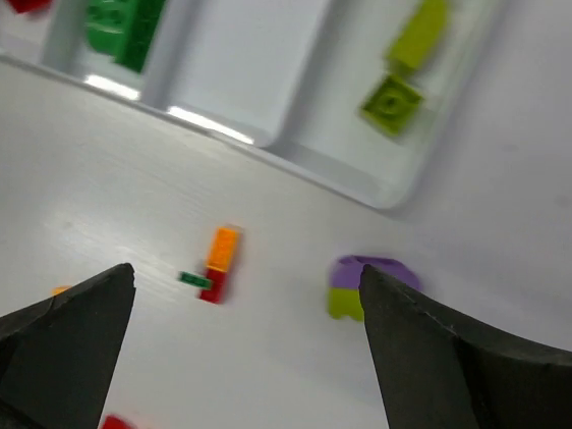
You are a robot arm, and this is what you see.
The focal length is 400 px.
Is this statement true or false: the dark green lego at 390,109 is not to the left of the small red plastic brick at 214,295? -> true
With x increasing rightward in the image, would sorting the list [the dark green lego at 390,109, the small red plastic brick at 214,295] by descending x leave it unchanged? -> yes
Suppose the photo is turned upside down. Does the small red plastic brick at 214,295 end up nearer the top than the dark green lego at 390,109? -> yes
